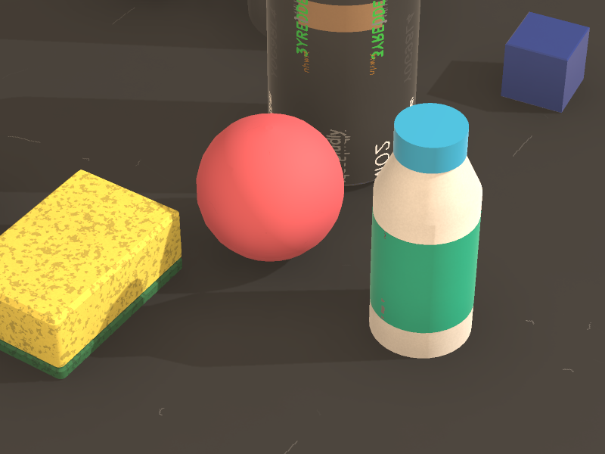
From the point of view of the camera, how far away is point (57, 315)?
740 millimetres

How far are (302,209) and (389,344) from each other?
7.0 cm

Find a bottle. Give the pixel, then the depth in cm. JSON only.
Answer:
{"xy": [425, 235], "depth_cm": 72.5}

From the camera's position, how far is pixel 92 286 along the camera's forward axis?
0.75 m

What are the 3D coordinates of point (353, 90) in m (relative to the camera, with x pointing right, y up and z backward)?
(0.023, 0.062, -0.816)

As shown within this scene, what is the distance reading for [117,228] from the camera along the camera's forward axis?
0.78m

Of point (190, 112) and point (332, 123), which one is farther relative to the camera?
point (190, 112)

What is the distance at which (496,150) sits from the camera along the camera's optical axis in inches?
34.69

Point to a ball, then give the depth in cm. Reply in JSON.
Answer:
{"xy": [270, 187], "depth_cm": 77.2}

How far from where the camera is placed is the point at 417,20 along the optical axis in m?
0.82

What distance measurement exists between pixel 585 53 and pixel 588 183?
8.6cm

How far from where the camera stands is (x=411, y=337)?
29.99 inches

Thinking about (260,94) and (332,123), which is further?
(260,94)

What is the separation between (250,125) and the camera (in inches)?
30.99

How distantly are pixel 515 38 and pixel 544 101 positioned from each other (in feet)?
0.12

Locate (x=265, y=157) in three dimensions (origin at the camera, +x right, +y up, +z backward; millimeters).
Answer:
(-16, 30, -775)

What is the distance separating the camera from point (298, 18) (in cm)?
79.8

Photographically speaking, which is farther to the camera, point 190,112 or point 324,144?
point 190,112

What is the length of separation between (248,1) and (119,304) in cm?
25.2
